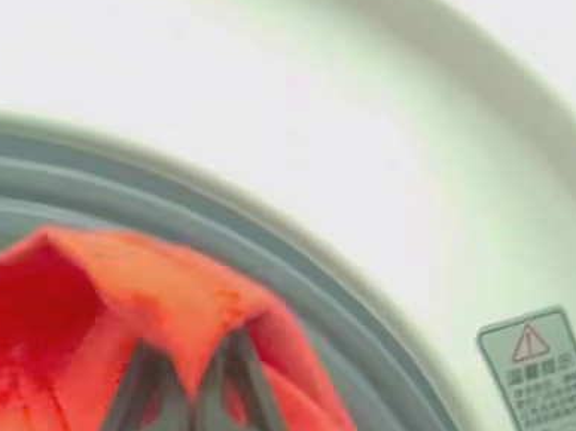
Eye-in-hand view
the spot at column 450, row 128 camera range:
190 millimeters
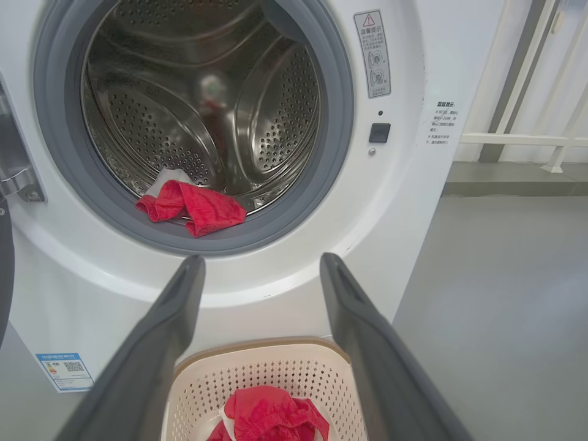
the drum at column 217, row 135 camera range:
407 millimeters
